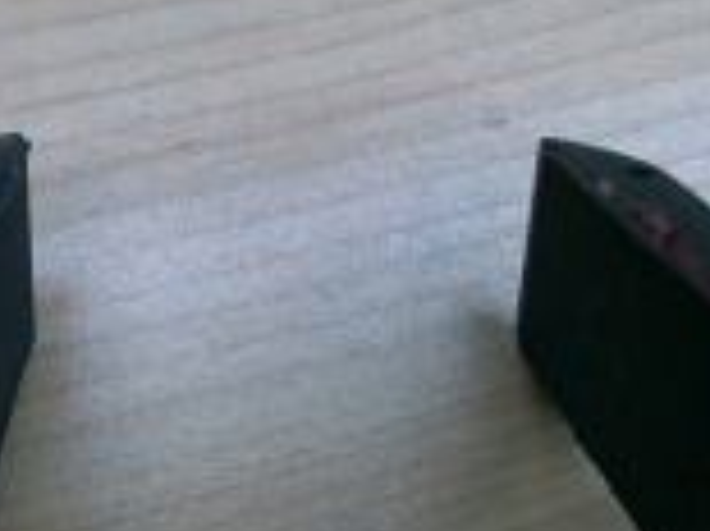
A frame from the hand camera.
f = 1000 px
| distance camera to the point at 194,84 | 4.7 in |
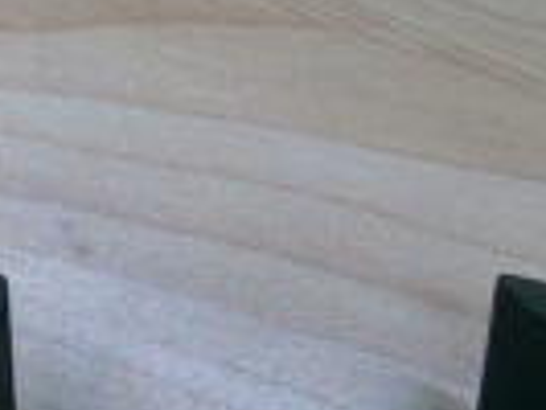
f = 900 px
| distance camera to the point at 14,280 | 4.5 in |
